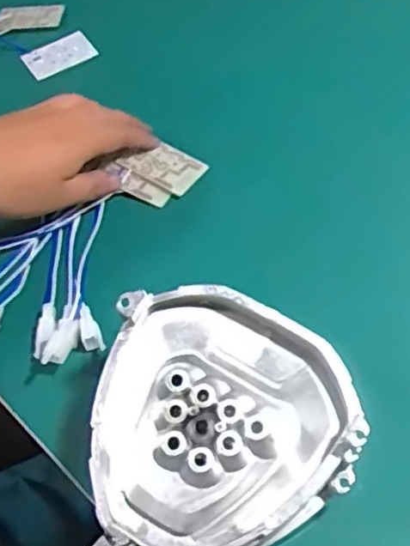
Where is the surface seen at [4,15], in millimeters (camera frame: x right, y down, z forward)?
(-187, -242, 639)

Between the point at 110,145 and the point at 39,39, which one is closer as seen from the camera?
the point at 110,145

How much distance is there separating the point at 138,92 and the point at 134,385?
377 millimetres

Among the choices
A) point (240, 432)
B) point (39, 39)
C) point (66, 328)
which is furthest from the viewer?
point (39, 39)

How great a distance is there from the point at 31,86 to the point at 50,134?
18.6 cm

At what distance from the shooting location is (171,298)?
1.222 ft

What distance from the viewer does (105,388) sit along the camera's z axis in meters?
0.354

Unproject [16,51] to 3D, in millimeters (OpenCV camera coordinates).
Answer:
(-173, -206, 629)

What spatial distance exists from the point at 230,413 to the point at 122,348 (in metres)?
0.071

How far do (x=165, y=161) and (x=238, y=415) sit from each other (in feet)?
0.804

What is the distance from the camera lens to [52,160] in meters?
0.448

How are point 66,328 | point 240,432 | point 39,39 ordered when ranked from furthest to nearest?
1. point 39,39
2. point 66,328
3. point 240,432

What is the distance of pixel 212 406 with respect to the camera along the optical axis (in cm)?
33.8

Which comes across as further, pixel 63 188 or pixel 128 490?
pixel 63 188

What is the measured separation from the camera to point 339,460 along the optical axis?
32.7 cm

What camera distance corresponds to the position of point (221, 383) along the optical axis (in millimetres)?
353

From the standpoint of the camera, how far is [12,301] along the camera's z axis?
46.4 cm

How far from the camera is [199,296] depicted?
37.0cm

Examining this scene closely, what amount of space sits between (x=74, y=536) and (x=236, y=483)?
28.7 centimetres

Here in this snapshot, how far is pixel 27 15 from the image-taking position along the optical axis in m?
0.639

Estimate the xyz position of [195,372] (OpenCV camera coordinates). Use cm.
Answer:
(-0.5, 5.4, 35.7)

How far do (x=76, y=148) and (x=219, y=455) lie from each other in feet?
0.774

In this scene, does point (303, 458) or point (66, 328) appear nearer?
point (303, 458)
